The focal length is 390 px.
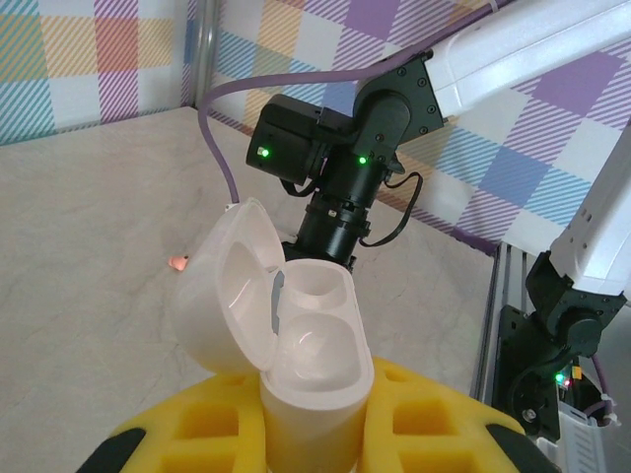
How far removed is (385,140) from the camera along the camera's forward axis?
312 millimetres

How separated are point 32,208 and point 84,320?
0.651 ft

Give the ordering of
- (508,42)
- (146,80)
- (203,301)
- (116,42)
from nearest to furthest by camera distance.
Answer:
(203,301) < (508,42) < (116,42) < (146,80)

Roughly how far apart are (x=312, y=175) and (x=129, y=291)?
0.763 feet

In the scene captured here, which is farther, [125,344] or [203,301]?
[125,344]

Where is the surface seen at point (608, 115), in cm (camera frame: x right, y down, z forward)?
(46.7, -19.1, 59.9)

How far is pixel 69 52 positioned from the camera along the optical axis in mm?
605

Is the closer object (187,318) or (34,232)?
(187,318)

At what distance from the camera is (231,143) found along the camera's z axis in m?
0.766

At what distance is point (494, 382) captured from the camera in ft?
1.455

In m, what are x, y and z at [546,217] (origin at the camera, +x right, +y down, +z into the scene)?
(0.430, -0.037, 0.697)

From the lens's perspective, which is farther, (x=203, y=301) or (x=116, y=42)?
(x=116, y=42)

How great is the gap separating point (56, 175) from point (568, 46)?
1.972 feet

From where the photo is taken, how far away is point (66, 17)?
1.894 ft

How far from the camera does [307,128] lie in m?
0.332

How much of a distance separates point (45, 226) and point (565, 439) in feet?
2.071

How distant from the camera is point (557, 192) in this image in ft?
2.208

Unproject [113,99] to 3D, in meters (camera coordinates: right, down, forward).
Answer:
(-0.366, -0.259, 0.716)

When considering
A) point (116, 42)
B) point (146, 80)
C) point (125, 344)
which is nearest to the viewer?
point (125, 344)

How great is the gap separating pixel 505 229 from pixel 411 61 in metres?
0.552

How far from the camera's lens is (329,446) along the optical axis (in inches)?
2.63

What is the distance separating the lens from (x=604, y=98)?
1.942 ft

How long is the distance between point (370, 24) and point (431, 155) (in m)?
0.264
